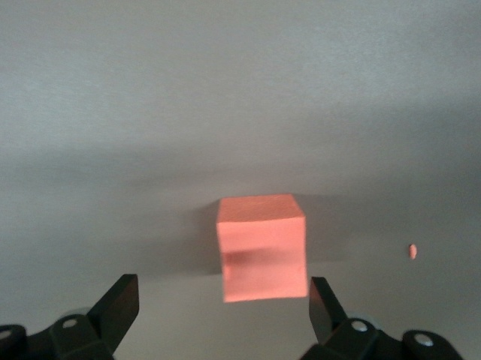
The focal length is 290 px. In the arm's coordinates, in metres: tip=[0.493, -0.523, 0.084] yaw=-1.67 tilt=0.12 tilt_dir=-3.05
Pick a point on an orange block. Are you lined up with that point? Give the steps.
Orange block: at (261, 246)
Where the gripper would land: (226, 268)
Error right in the picture ≈ 0.024 m
Error up in the picture ≈ 0.015 m
Picture right, in the arm's axes = (cos(yaw), sin(yaw)) = (cos(-1.67), sin(-1.67)) = (-0.099, -0.995)
Picture up, in the arm's axes = (-sin(yaw), cos(yaw)) = (0.995, -0.099)
Move = error right × picture right + error up × picture up = 0.024 × (-0.099, -0.995) + 0.015 × (0.995, -0.099) = (0.013, -0.025) m
New position = tip + move = (0.493, -0.523) + (0.013, -0.025) = (0.506, -0.548) m
Length of the move = √(0.013² + (-0.025)²) = 0.028 m
Lined up (within 0.02 m)? 0.028 ≥ 0.02, so no
